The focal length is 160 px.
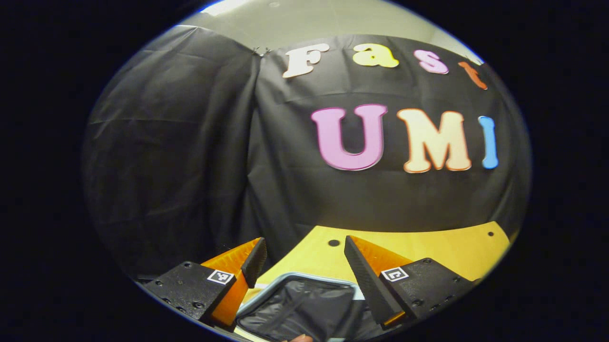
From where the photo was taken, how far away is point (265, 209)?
2.705 ft

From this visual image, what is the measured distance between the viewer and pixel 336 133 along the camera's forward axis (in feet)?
1.933

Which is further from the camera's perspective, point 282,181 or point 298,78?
point 282,181

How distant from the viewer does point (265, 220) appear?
2.749 feet

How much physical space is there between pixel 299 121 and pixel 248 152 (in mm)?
351

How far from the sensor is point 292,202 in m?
0.768

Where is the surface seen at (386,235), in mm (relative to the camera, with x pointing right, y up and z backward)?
(370, -323, -563)

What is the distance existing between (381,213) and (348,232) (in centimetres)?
18.3

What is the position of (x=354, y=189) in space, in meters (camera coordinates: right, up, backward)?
(0.212, -0.079, -0.619)

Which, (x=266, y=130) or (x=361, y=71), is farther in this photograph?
(x=266, y=130)

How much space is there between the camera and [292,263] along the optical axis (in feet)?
1.434

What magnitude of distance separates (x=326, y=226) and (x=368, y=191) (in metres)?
0.299

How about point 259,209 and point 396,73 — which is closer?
point 396,73

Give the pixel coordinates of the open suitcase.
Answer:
(299,306)

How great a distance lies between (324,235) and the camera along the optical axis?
0.633 meters

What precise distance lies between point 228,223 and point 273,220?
0.850 feet

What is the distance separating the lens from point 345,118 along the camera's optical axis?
1.814ft

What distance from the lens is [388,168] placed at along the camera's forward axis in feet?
1.763
